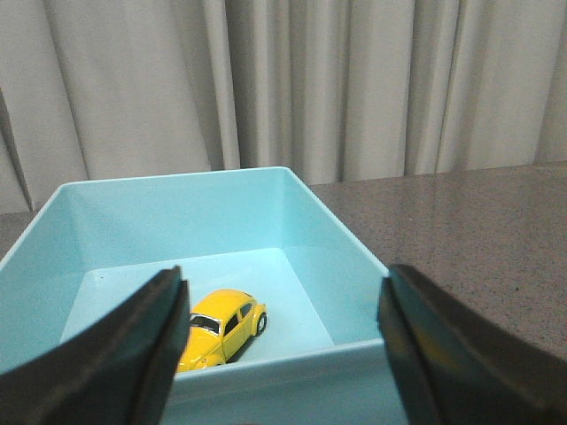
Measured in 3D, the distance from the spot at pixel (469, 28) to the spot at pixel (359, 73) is 20.3 cm.
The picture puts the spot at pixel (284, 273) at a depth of 46.4 cm.
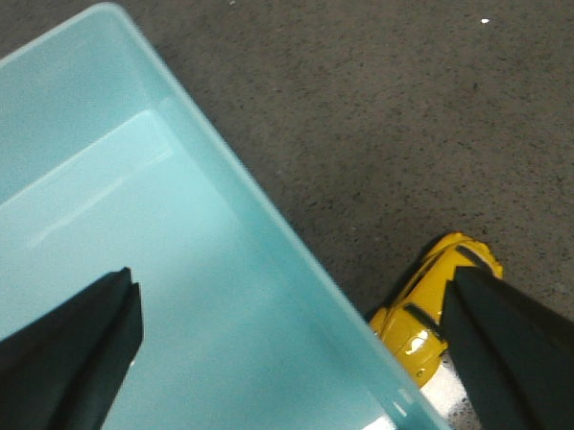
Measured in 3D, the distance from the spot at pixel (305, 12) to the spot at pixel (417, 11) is 9.3 cm.
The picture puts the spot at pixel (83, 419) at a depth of 8.6 cm.
